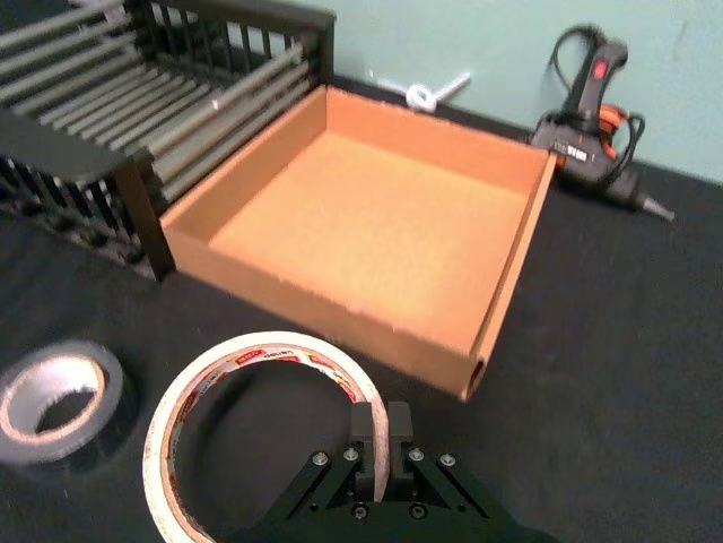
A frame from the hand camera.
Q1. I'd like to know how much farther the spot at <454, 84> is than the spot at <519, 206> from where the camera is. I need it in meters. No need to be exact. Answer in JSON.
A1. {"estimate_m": 0.08}

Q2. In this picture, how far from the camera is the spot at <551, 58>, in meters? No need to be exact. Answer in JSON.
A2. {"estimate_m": 0.38}

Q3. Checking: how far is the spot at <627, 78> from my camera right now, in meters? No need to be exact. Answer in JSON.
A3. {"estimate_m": 0.36}

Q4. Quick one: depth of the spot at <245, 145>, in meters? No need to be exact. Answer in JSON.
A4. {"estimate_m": 0.32}

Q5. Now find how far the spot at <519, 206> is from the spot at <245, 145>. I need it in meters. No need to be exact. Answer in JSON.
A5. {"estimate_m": 0.21}

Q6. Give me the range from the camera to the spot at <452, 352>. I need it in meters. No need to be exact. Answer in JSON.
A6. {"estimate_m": 0.21}

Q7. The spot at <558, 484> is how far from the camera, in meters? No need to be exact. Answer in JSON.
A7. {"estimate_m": 0.21}

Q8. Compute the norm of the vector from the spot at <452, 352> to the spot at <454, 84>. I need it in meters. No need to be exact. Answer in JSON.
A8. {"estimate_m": 0.31}

